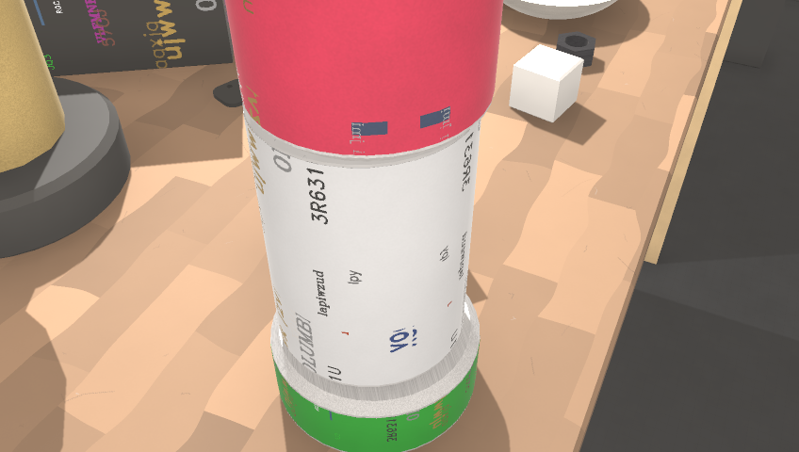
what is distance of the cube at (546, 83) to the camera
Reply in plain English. Somewhere near 17.8 inches.
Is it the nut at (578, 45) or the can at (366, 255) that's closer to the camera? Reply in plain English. The can.
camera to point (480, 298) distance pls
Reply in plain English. About 14.1 inches.
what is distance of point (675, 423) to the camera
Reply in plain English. 41.0 inches.
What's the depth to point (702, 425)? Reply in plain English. Approximately 40.9 inches.
